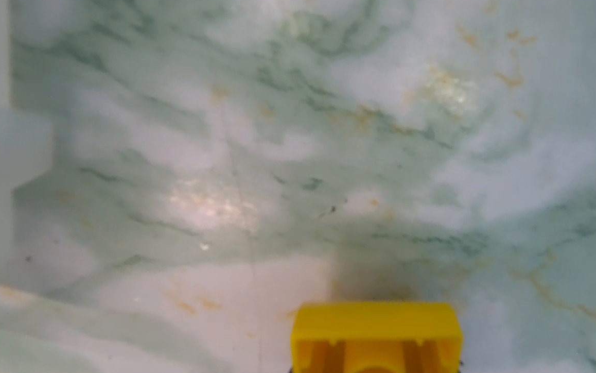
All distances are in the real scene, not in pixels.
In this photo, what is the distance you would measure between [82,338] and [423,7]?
11.4 cm

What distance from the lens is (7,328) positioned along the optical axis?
0.350 ft

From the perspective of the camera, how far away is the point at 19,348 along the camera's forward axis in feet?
0.357

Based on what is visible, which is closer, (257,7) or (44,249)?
(257,7)

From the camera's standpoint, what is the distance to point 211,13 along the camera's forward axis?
0.068 metres

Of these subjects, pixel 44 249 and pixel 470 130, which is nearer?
pixel 470 130

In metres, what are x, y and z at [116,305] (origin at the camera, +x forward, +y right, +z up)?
(0.099, -0.044, -0.028)

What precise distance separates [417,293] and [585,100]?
57 mm

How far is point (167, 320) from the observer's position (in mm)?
99

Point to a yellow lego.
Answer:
(374, 348)

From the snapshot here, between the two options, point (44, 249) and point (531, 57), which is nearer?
point (531, 57)

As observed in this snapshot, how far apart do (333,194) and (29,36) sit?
0.064 meters

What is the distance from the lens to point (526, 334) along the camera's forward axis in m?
0.086

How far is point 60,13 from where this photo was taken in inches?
2.88

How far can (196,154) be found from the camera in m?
0.080

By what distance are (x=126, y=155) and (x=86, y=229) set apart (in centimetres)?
2.1

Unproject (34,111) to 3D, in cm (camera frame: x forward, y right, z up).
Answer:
(8.2, -5.2, 1.4)

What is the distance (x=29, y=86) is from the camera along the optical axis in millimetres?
80
